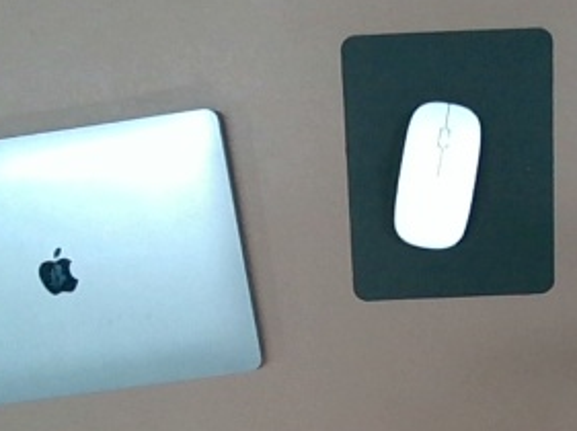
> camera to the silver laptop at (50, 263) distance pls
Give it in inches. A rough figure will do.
25 in
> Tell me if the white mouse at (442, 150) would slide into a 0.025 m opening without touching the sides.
No
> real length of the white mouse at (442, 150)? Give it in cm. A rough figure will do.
11 cm
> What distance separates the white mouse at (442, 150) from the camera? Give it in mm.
608 mm
